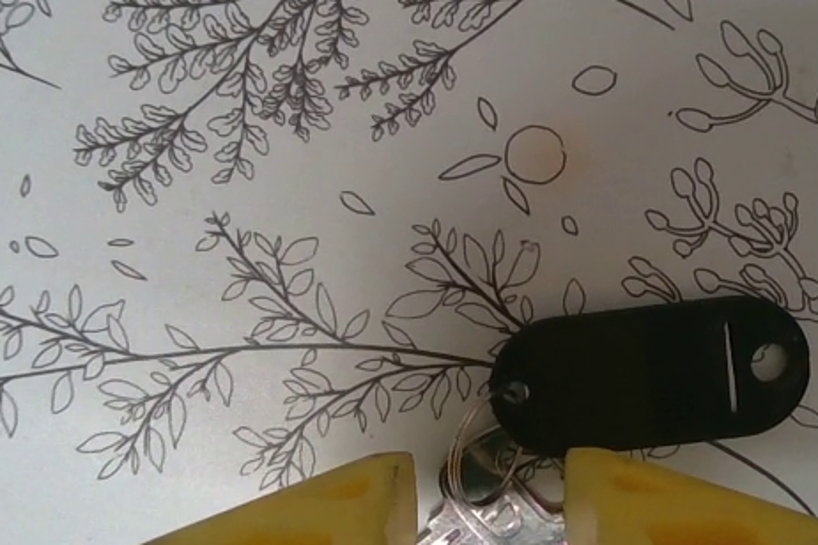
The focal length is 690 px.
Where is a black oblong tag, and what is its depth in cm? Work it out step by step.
Position in the image: (710, 368)
Endpoints: (492, 394), (809, 358)
Apparent size = sqrt((809 - 492)**2 + (394 - 358)**2) = 319 px
True size ~ 4.9 cm
Depth = focal length * true size / apparent size = 690 * 4.9 / 319 = 10.6 cm
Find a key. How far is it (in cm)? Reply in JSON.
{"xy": [517, 529], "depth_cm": 11.2}
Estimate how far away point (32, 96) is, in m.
0.103
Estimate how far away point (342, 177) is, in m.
0.104
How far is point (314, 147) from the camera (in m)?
0.104
